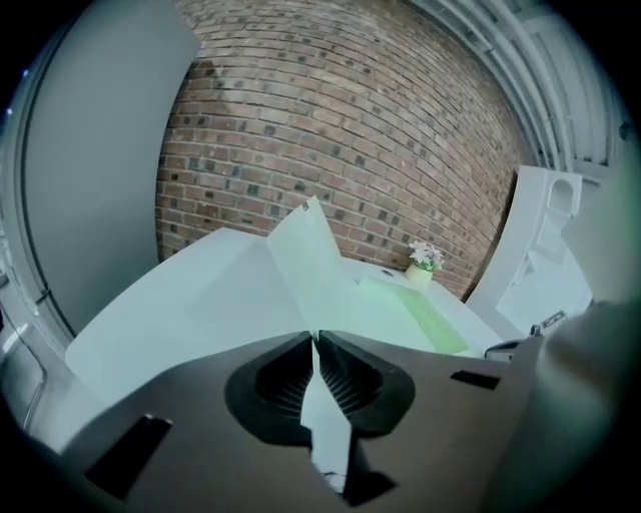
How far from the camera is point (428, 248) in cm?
61.7

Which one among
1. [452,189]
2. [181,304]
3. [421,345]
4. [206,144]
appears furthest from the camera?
[452,189]

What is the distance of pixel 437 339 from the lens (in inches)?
11.23

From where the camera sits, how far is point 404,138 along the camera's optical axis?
497mm

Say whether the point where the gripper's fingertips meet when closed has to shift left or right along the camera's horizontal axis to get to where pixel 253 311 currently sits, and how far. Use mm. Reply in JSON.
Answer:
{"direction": "left", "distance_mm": 122}

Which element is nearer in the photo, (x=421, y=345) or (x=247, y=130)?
(x=421, y=345)

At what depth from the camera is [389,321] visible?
333 millimetres

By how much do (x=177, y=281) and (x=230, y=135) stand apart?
0.54 m

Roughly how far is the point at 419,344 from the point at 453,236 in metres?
0.81

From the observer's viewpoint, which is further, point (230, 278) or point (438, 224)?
point (438, 224)

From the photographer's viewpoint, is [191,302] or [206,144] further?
[206,144]

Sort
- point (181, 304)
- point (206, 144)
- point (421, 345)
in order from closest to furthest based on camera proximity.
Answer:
point (181, 304), point (421, 345), point (206, 144)

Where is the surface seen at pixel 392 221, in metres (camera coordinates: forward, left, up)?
(0.649, -0.348, 0.161)

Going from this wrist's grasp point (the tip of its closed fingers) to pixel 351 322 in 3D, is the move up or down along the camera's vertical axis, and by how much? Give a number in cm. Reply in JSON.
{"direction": "down", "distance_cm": 8.6}

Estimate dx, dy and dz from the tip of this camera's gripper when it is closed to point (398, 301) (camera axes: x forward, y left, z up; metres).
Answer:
(0.322, -0.247, -0.087)

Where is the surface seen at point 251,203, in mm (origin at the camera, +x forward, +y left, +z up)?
(546, 254, 207)

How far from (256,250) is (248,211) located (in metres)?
0.20

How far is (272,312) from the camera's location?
0.871 feet

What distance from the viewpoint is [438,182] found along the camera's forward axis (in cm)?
58.9

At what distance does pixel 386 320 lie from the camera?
33.4cm

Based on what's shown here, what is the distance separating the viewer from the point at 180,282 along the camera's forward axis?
0.790ft

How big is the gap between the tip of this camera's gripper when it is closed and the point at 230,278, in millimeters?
282

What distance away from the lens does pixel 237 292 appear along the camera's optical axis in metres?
0.28

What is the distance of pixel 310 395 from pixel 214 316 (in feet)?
0.62

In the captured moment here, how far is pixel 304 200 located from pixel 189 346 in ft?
1.82

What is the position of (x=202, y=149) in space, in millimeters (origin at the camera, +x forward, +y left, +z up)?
(427, 441, 414)

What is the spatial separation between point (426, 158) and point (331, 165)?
46.6cm
